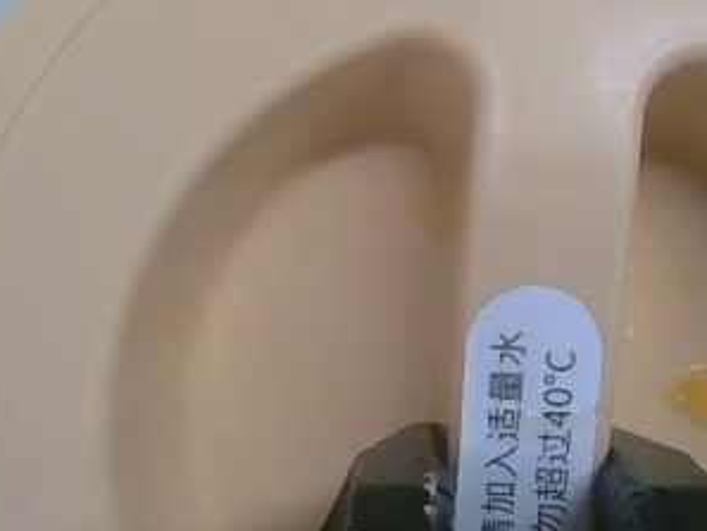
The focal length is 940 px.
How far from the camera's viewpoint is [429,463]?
0.085m

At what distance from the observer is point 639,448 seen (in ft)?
0.292

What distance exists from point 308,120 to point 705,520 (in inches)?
2.28

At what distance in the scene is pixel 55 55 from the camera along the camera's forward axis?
0.328 ft

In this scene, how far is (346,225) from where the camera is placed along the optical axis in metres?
0.110

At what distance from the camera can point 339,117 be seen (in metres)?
0.105

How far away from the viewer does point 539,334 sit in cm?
8.8

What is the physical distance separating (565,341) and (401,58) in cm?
3.4

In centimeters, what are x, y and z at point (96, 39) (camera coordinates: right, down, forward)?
(-2.6, -2.2, 10.0)

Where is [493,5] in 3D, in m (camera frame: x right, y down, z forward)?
(0.014, -0.026, 0.097)

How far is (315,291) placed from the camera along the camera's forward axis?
111 mm

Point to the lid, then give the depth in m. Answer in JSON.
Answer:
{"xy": [141, 286], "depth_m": 0.099}

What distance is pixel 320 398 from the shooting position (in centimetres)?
10.9

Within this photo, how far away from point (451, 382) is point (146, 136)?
40mm
